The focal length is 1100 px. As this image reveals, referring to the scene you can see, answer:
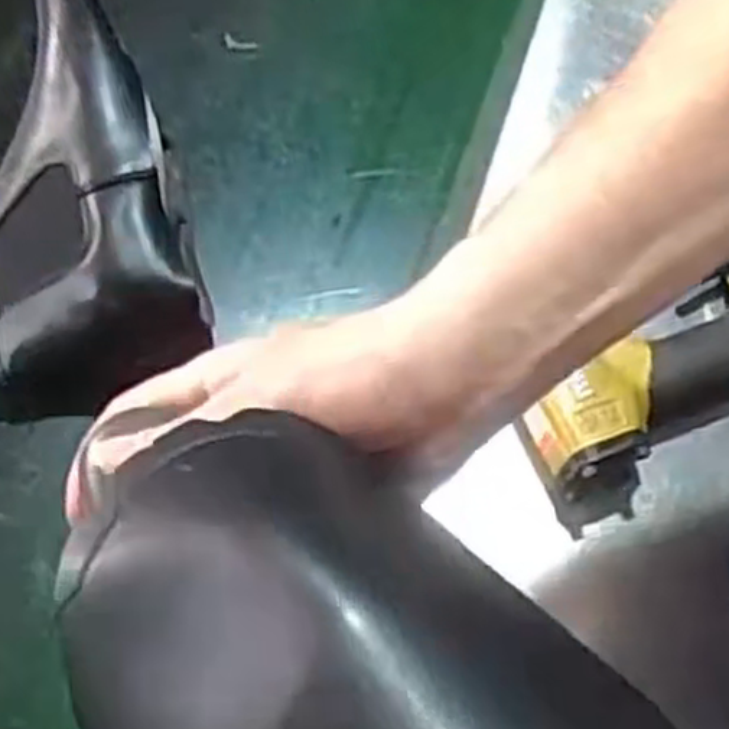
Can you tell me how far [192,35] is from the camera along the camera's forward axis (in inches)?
31.72

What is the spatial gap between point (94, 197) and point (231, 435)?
13.54 inches

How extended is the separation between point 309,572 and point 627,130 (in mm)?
184

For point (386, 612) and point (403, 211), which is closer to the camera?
point (386, 612)

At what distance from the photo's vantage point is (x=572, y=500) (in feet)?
2.024

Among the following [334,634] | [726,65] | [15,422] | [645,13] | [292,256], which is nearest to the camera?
[334,634]

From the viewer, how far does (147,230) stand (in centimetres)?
62.7

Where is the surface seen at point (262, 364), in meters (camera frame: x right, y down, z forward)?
(-0.033, 0.000, 0.357)

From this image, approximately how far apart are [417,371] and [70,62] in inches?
15.98

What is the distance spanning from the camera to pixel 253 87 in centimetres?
77.6

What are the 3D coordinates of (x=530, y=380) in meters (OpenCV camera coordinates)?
(0.055, 0.006, 0.378)

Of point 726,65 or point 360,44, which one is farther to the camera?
point 360,44

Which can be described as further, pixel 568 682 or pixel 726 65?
pixel 726 65

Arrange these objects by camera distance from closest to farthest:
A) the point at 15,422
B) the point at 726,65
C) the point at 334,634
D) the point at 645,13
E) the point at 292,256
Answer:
the point at 334,634, the point at 726,65, the point at 15,422, the point at 292,256, the point at 645,13

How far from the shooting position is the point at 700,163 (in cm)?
37.2

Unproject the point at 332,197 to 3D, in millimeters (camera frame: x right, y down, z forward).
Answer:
(-22, -110, 740)

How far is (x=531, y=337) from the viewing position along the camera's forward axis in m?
0.370

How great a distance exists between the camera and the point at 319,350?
35.4 centimetres

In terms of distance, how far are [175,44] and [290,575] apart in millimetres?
588

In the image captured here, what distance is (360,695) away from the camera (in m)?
0.269

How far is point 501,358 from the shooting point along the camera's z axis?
0.368 m

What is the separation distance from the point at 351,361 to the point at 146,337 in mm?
329

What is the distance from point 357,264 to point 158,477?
17.17 inches
